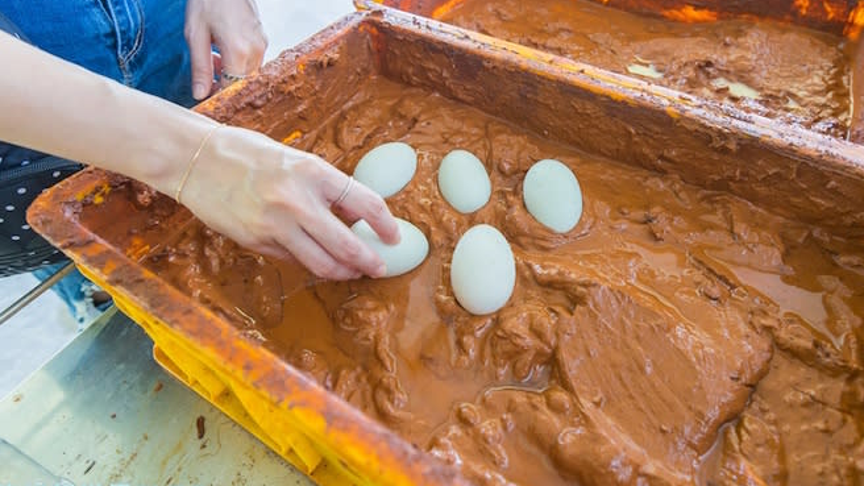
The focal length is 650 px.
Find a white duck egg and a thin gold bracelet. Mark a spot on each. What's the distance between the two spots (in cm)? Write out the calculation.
White duck egg: pixel (482, 270), depth ≈ 45.7 cm
Thin gold bracelet: pixel (194, 161), depth ≈ 38.7 cm
Offset in the image plane ≈ 19.2 cm
Depth offset = 45.7 − 38.7 = 7.0 cm
Total distance = √(offset in the image plane² + depth offset²) = √(19.2² + 7.0²) = 20.4 cm
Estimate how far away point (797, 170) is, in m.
0.478
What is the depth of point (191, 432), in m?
0.469
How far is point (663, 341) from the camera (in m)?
0.422
